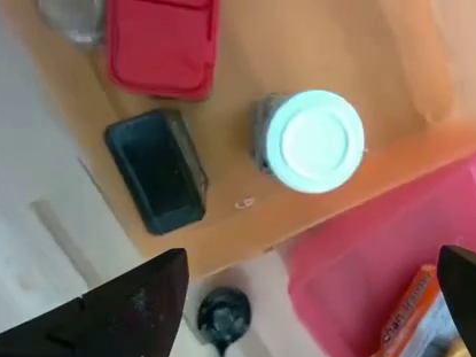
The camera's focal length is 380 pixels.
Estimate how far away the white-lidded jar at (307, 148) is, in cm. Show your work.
True size: about 4.5 cm
Edges: (307, 90), (307, 193)
Apparent size = 193 - 90 = 103 px
Depth = focal length * true size / apparent size = 380 * 4.5 / 103 = 16.6 cm
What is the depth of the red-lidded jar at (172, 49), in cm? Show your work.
True size: about 4.8 cm
Edges: (107, 49), (216, 49)
Apparent size = 216 - 107 = 109 px
Depth = focal length * true size / apparent size = 380 * 4.8 / 109 = 16.7 cm
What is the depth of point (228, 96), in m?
0.257
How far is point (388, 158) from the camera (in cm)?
27.8
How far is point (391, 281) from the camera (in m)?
0.310
